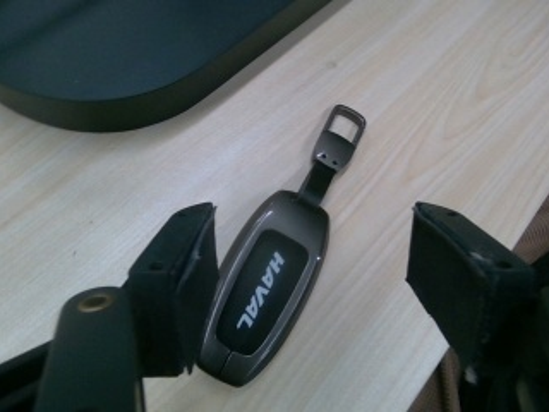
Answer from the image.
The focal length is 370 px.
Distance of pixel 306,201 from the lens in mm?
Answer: 178 millimeters
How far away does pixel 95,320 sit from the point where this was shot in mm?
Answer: 63 millimeters
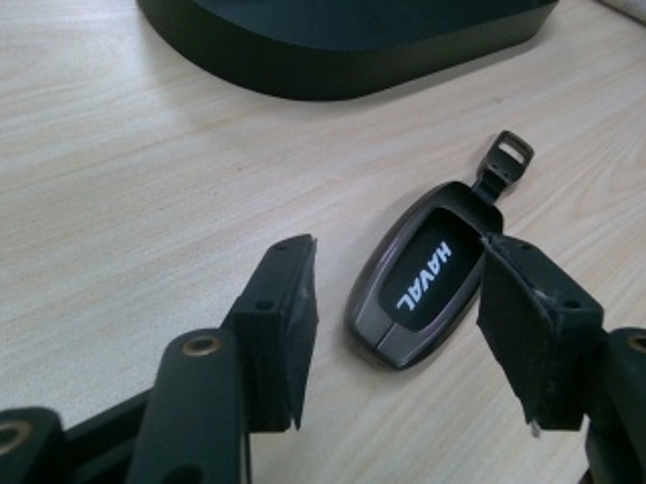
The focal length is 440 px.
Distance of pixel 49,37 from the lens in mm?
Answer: 188 millimeters
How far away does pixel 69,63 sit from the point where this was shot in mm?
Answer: 184 millimeters
